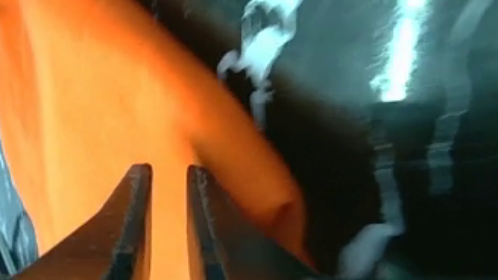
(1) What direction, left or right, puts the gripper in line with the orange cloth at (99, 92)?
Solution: Left
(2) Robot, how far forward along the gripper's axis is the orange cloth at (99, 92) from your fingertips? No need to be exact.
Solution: 4 cm
